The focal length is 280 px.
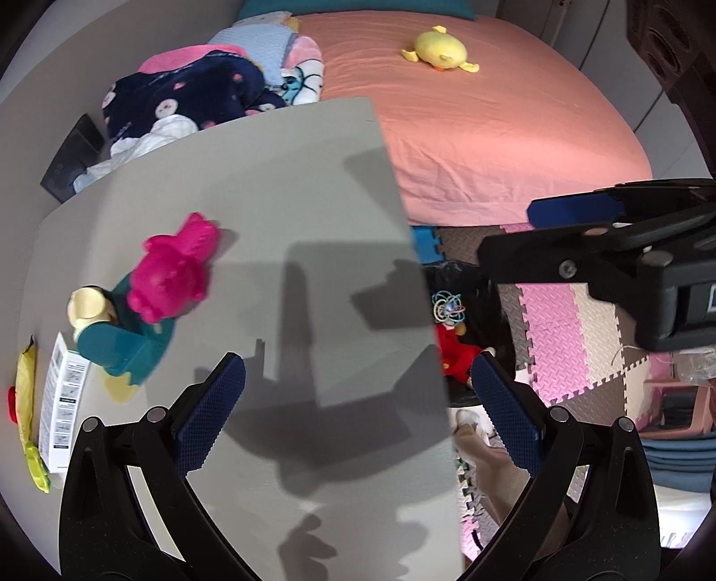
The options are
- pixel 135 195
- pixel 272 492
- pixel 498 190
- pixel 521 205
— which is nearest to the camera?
pixel 272 492

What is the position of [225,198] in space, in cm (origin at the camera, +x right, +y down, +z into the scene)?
(-9.3, -6.1, 16.9)

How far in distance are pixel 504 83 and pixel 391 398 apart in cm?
107.9

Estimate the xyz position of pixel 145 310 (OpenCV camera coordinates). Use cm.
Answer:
(-11.2, 1.3, 11.2)

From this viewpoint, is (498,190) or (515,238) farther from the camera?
(498,190)

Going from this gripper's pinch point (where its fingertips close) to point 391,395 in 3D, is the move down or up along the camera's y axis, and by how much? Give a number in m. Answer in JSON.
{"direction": "down", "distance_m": 0.020}

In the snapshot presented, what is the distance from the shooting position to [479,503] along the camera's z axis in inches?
25.24

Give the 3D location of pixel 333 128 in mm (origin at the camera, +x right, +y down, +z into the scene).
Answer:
(-21, -122, 189)

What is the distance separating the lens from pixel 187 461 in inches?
2.20

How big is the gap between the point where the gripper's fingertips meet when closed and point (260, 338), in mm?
53

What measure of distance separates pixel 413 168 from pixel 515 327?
2.116 ft

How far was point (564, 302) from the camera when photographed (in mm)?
884

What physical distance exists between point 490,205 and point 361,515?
3.035ft

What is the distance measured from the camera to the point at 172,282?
11.7 centimetres

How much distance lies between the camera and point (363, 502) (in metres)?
0.109

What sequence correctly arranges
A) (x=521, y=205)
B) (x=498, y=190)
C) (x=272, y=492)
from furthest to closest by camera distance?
(x=521, y=205)
(x=498, y=190)
(x=272, y=492)

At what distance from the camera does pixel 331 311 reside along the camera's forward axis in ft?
0.468

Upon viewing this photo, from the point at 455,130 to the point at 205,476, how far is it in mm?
773

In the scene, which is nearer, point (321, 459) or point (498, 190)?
point (321, 459)

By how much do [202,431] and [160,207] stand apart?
184 mm

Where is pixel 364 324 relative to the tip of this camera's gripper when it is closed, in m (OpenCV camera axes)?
(0.003, -0.015, 0.009)

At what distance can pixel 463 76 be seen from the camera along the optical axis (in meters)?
0.680

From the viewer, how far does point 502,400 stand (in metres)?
0.079

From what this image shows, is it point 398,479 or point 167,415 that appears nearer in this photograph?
point 167,415

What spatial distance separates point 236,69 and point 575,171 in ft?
3.242

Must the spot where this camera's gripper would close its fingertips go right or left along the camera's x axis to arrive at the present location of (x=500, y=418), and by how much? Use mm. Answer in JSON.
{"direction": "right", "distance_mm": 49}

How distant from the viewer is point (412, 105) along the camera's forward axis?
0.602m
